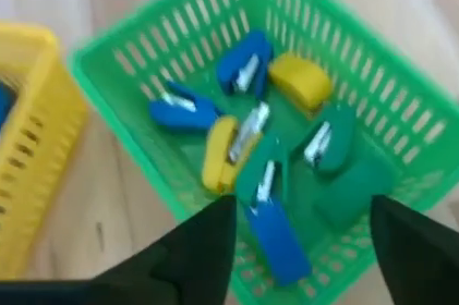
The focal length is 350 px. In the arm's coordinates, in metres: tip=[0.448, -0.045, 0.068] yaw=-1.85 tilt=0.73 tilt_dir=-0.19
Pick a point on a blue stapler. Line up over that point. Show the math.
Blue stapler: pixel (277, 238)
Where the gripper would land: (306, 240)
Offset right in the image ~ -0.013 m
Offset up in the image ~ -0.002 m
Image right, in the arm's axes = (cos(yaw), sin(yaw)) = (cos(-1.85), sin(-1.85)) = (-0.276, -0.961)
Image up, in the arm's axes = (-sin(yaw), cos(yaw)) = (0.961, -0.276)
Move = offset right * image right + offset up * image up = -0.013 * (-0.276, -0.961) + (-0.002) * (0.961, -0.276) = (0.002, 0.013) m
Goal = tip + move = (0.448, -0.045) + (0.002, 0.013) = (0.450, -0.032) m
Distance to move = sqrt(0.002**2 + 0.013**2) = 0.013 m
Lined up before moving (within 0.02 m)? 0.013 < 0.02, so yes
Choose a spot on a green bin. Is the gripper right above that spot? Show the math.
Green bin: pixel (419, 101)
Where the gripper would land: (306, 240)
Offset right in the image ~ 0.051 m
Offset up in the image ~ 0.052 m
Image right, in the arm's axes = (cos(yaw), sin(yaw)) = (cos(-1.85), sin(-1.85)) = (-0.276, -0.961)
Image up, in the arm's axes = (-sin(yaw), cos(yaw)) = (0.961, -0.276)
Move = offset right * image right + offset up * image up = 0.051 * (-0.276, -0.961) + 0.052 * (0.961, -0.276) = (0.036, -0.063) m
Goal = tip + move = (0.448, -0.045) + (0.036, -0.063) = (0.484, -0.108) m
Distance to move = sqrt(0.036**2 + (-0.063)**2) = 0.073 m
Lined up (within 0.02 m)? 0.073 >= 0.02, so no
